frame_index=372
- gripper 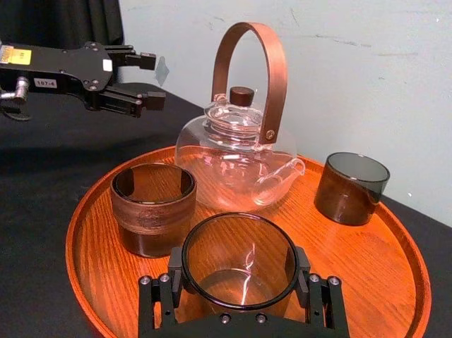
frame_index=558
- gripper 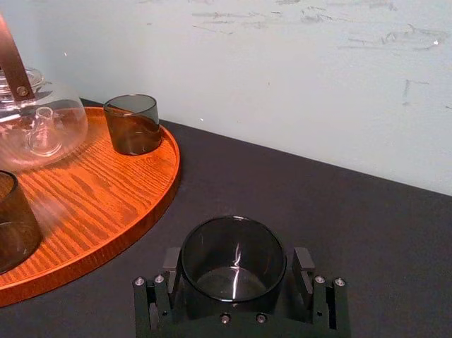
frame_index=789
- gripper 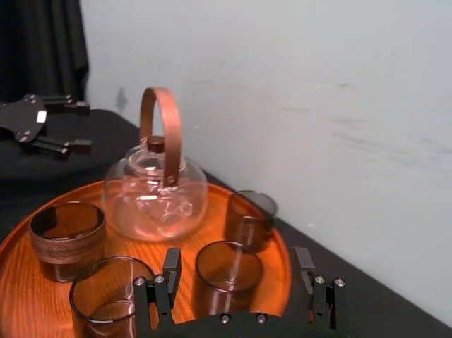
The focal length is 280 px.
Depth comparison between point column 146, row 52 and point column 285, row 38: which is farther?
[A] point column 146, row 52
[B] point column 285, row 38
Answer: A
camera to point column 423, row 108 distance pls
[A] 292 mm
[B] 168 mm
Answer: A
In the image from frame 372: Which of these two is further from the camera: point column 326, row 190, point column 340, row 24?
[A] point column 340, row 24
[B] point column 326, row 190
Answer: A
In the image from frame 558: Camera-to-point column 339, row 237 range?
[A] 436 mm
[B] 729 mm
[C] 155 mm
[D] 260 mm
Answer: D
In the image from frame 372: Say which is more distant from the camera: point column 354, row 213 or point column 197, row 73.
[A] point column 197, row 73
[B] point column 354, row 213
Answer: A
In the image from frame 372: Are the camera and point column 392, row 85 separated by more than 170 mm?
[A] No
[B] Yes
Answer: B
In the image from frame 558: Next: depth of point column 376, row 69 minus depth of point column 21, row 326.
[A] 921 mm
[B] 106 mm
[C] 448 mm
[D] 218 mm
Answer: B
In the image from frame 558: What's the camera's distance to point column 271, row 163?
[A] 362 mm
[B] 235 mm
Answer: A
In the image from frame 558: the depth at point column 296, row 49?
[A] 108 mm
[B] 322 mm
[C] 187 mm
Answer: B
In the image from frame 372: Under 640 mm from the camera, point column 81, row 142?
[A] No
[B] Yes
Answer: B
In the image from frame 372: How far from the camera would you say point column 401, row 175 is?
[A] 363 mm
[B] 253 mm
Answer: A
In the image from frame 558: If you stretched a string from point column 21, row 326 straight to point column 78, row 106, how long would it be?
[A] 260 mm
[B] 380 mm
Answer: A
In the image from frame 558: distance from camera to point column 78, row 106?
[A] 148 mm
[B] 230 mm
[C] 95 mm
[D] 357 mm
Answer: D
